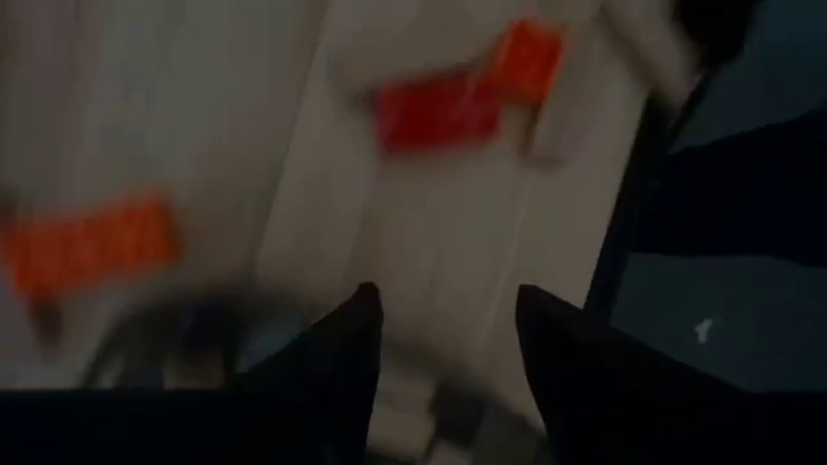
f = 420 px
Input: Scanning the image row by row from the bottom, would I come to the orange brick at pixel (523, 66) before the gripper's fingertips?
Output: no
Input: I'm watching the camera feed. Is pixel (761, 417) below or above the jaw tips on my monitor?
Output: below
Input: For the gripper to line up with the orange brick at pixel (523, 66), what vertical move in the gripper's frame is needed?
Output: up by 6.4 cm
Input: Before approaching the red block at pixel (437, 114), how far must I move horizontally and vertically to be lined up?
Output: left by 0.0 cm, up by 4.1 cm
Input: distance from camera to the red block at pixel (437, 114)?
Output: 20.9 cm
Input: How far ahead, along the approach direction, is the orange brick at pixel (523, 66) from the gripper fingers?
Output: 13.7 cm
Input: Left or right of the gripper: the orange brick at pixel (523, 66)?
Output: right
